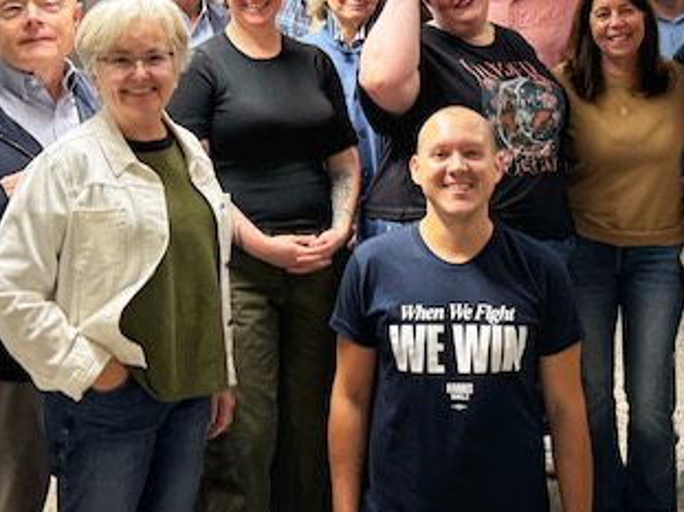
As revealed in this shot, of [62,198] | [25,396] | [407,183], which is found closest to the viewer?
[62,198]

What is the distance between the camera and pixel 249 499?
240 cm

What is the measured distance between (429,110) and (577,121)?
0.43 meters

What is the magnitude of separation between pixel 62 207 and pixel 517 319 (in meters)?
0.76

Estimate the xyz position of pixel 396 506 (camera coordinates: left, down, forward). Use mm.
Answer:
(-93, 416, 1785)

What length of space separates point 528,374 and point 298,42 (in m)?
1.03

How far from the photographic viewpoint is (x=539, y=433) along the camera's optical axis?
182 centimetres

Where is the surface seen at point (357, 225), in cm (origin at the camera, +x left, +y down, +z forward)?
(-4, -8, 259)

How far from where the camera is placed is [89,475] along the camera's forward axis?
69.8 inches

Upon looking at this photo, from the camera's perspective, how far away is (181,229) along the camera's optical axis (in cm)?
178

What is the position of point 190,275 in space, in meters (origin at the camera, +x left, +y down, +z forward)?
(0.25, 0.03, 1.80)

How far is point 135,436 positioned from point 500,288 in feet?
2.14

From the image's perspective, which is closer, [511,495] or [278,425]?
[511,495]

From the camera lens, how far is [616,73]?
2.57m

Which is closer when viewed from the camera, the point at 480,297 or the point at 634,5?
the point at 480,297

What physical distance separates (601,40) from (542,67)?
0.53ft

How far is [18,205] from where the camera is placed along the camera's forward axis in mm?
1675

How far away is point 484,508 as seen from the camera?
1755mm

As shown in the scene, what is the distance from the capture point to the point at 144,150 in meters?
1.79

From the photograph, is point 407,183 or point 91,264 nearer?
point 91,264

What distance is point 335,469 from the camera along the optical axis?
6.16 feet

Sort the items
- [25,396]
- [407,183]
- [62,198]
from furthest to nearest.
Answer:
[407,183], [25,396], [62,198]

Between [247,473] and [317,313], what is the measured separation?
385 millimetres
